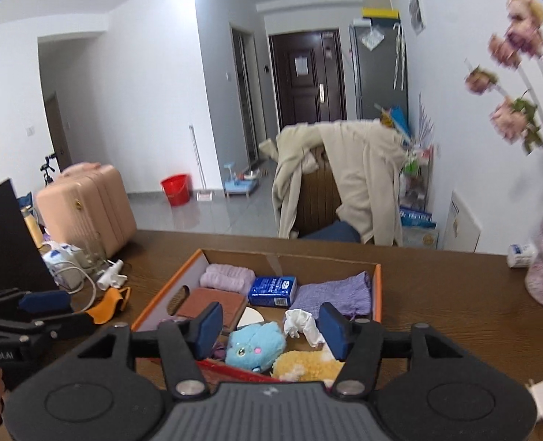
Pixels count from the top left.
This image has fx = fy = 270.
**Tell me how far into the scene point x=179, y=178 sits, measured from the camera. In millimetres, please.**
2976 millimetres, roughly.

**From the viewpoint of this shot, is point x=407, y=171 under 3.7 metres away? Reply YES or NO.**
YES

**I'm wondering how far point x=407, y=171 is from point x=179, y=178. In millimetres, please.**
About 2368 millimetres.

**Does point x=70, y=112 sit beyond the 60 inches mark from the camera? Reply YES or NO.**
YES

